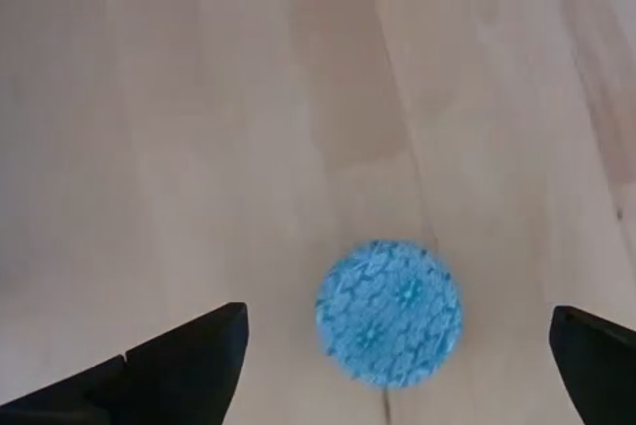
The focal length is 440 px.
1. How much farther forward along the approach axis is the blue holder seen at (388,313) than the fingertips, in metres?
0.064 m.
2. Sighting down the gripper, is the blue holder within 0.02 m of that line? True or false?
False.
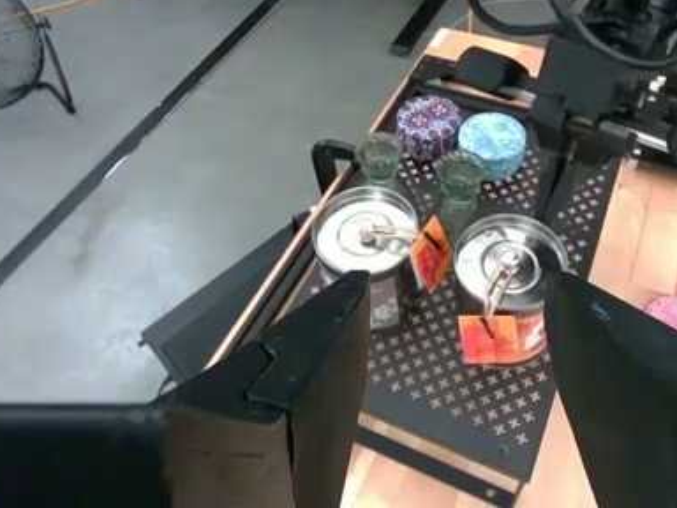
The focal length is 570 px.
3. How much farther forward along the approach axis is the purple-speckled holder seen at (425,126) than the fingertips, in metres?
0.434 m.
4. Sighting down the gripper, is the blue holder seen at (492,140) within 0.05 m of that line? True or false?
False.
